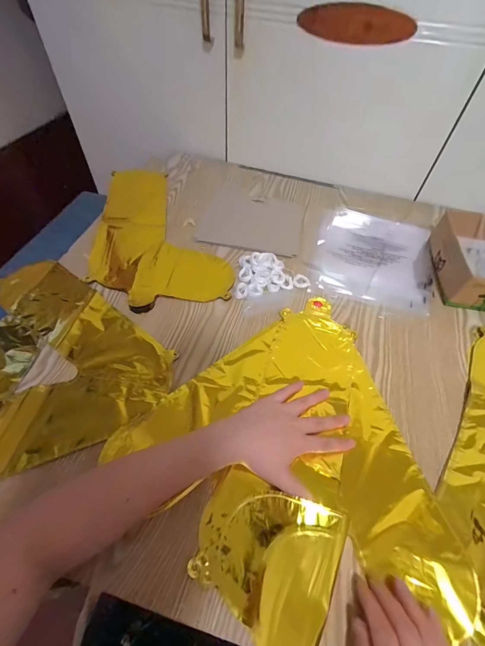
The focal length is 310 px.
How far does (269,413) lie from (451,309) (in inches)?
14.69

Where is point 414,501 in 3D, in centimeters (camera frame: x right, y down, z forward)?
(19.0, 19.8, 33.8)

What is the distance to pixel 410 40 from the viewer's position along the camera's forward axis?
0.52m

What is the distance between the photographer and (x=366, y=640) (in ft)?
0.83

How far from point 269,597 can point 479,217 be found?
690 mm

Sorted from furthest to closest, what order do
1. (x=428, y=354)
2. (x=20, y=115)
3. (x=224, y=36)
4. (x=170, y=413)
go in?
(x=20, y=115)
(x=224, y=36)
(x=428, y=354)
(x=170, y=413)

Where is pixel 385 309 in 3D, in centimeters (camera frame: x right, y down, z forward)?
(23.8, -2.3, 50.8)

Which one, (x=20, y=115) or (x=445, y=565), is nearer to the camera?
(x=445, y=565)

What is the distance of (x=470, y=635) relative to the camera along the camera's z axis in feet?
0.90

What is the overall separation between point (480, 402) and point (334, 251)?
327mm

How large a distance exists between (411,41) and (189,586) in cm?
83.5

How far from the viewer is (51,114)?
897 millimetres

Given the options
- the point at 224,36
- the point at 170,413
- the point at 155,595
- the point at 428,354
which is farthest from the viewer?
the point at 224,36

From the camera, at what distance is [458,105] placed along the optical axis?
0.57m

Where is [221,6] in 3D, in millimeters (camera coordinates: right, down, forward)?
(-40, -597, 575)

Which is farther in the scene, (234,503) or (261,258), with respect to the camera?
(261,258)

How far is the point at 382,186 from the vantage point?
0.70m

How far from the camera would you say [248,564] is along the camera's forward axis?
0.974 feet

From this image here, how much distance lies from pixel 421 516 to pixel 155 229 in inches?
23.40

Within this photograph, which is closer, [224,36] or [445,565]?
[445,565]

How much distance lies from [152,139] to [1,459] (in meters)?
1.16

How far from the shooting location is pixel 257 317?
1.589 feet

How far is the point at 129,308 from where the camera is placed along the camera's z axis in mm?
480
